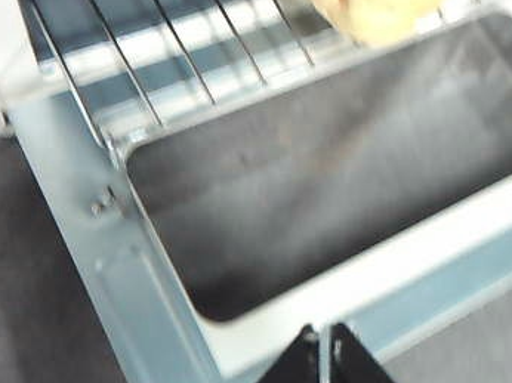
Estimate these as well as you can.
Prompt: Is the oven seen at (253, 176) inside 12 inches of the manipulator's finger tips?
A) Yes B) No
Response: A) Yes

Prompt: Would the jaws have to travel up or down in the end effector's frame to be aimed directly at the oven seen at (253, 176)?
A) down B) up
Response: A) down

